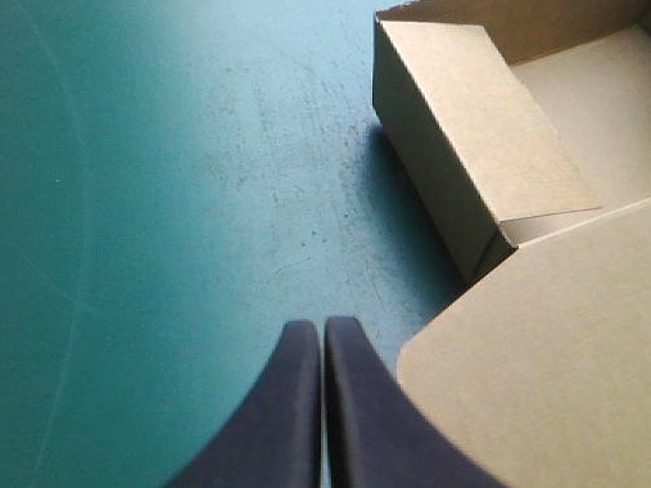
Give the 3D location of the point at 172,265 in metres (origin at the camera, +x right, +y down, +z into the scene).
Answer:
(-0.115, 0.016, 0.480)

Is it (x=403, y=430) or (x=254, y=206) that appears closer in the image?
(x=403, y=430)

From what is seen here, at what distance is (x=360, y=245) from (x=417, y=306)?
0.065 meters

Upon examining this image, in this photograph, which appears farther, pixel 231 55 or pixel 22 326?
pixel 231 55

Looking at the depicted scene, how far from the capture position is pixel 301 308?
46.4 cm

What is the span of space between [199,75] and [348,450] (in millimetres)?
552

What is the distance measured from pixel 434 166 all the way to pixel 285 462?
399 millimetres

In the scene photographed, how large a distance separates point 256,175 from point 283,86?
0.106m

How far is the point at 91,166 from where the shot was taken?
527mm

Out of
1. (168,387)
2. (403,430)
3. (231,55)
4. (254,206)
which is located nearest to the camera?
(403,430)

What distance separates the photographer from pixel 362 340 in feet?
0.342

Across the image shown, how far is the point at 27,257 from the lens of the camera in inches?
18.91

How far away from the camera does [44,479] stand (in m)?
0.401

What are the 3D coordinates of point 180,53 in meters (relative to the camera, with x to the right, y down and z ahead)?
(-0.140, -0.184, 0.601)

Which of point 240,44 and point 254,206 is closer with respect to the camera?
point 254,206

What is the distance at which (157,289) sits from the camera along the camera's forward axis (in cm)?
46.9

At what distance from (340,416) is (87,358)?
15.36 inches

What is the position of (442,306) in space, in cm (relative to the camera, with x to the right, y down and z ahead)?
(8.5, 4.5, 46.7)

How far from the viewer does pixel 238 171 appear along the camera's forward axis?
528mm

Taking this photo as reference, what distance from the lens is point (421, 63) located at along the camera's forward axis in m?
0.453

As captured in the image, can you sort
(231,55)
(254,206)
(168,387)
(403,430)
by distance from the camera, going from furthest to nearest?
(231,55)
(254,206)
(168,387)
(403,430)

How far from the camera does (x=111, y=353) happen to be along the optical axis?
443 millimetres

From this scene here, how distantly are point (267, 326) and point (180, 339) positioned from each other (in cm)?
6.1
